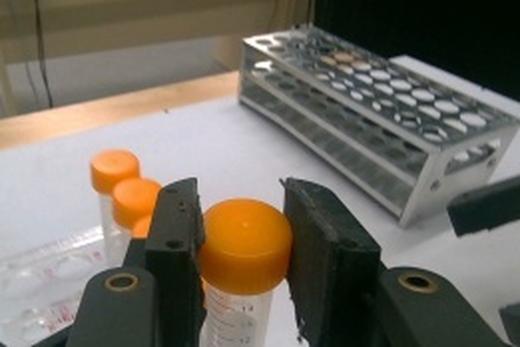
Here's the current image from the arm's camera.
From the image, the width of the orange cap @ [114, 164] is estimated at 2.0 centimeters.
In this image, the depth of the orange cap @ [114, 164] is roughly 18.2 centimeters.
